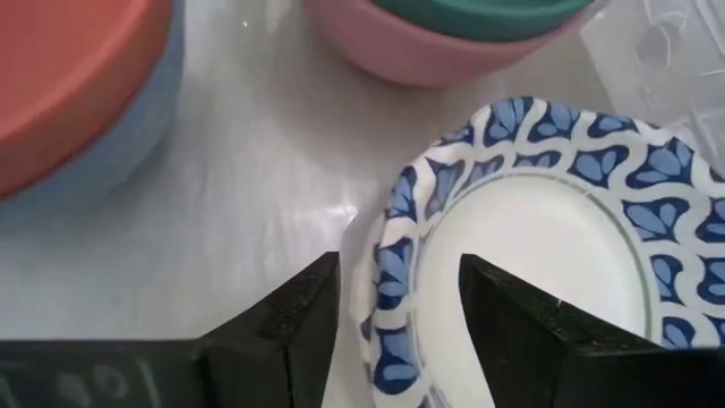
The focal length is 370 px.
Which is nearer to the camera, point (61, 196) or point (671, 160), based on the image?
point (61, 196)

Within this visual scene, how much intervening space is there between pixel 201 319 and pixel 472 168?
127 millimetres

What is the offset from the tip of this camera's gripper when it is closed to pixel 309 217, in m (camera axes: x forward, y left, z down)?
(0.056, 0.035, -0.013)

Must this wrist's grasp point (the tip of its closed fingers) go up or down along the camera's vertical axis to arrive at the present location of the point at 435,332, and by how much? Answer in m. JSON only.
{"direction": "down", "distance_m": 0.036}

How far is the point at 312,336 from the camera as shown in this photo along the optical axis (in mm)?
73

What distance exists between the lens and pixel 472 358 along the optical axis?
158 mm

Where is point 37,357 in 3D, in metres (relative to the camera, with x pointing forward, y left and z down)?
(0.034, 0.031, 0.014)

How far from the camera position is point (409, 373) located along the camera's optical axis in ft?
0.39

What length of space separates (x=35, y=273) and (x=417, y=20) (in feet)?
0.55

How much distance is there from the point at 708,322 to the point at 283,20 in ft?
0.79

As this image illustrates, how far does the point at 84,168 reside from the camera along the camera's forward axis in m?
0.10

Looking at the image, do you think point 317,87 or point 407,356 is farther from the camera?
point 317,87

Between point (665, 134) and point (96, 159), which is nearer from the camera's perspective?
point (96, 159)

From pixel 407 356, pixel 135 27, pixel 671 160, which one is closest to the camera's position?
pixel 135 27

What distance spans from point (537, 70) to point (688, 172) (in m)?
0.10

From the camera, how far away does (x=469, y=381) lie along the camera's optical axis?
155mm

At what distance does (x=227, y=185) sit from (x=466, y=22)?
0.377 feet

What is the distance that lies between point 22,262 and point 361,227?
0.435 ft

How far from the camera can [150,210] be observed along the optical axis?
0.499 ft

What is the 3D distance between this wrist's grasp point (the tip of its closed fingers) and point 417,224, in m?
0.03

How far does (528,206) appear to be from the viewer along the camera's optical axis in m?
0.18

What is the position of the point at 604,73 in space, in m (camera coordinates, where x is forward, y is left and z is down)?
(0.239, -0.159, -0.087)

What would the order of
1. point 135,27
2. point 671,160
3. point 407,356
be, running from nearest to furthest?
1. point 135,27
2. point 407,356
3. point 671,160

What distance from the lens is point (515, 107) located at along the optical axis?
0.15 meters

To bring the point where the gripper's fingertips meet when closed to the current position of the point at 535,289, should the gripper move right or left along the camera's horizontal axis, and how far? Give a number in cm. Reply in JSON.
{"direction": "right", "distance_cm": 2.7}

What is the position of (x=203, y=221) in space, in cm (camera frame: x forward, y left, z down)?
(15.5, 6.8, 0.7)

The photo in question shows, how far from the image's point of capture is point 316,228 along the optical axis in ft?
0.54
